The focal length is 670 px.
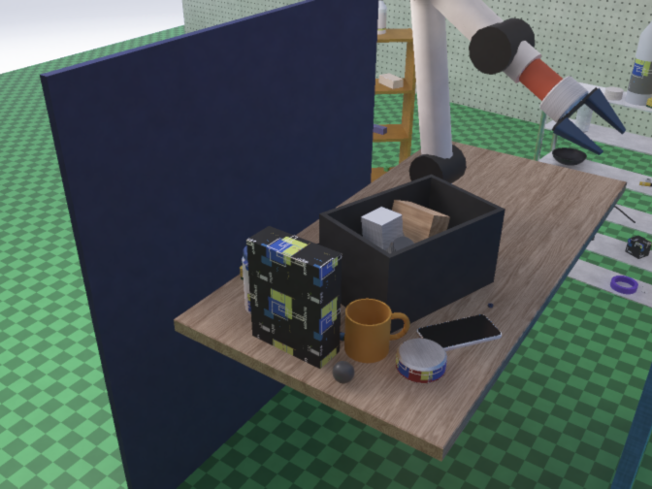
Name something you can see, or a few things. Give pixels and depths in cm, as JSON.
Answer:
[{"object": "mug", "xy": [370, 337], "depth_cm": 114.2}, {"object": "ball", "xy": [343, 372], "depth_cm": 110.4}, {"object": "phone", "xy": [461, 332], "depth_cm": 123.4}, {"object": "can", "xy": [421, 361], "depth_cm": 112.3}]

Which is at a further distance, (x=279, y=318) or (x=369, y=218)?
(x=369, y=218)

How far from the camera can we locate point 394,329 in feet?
4.079

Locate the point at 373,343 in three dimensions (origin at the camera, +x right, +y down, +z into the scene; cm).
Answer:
(8.1, 17.0, 115.0)

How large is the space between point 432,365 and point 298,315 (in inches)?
9.32

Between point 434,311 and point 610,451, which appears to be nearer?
point 434,311

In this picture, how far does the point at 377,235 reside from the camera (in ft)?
4.226

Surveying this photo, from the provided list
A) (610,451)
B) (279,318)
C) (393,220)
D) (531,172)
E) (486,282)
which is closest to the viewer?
(279,318)

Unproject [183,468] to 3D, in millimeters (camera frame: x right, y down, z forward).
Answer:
(-395, 623, 1867)

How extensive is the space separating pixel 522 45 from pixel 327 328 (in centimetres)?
65.5

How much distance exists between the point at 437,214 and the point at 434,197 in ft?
0.520

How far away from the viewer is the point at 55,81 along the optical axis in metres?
1.179

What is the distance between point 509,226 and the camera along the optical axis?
62.80 inches

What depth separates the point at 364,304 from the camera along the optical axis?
3.937 ft

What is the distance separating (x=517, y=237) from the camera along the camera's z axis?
1552 mm

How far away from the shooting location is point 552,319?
2.547 metres

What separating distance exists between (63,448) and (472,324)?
4.458 feet

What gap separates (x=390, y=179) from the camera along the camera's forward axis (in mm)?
1814
